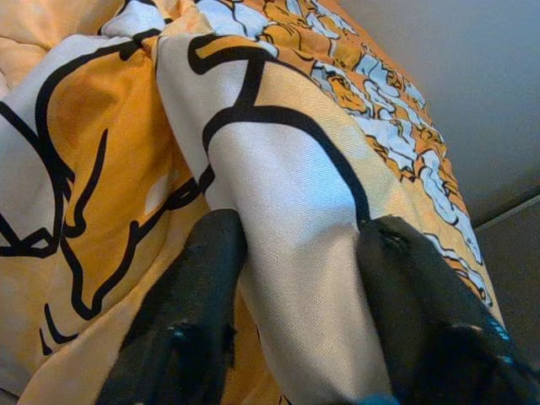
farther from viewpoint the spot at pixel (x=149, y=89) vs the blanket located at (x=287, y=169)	the spot at pixel (x=149, y=89)
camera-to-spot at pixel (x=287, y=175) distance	10 centimeters
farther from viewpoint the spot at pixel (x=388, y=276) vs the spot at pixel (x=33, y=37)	the spot at pixel (x=33, y=37)
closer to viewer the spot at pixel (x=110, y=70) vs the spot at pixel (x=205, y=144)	the spot at pixel (x=205, y=144)
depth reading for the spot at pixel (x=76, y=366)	19 centimeters
